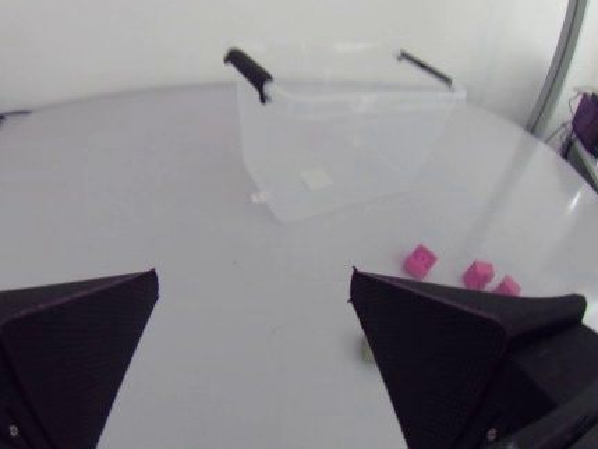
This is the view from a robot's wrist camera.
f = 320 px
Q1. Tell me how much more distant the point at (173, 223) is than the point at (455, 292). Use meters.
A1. 0.297

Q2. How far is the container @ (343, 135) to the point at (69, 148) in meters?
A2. 0.463

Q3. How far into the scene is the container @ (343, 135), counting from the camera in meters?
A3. 0.312

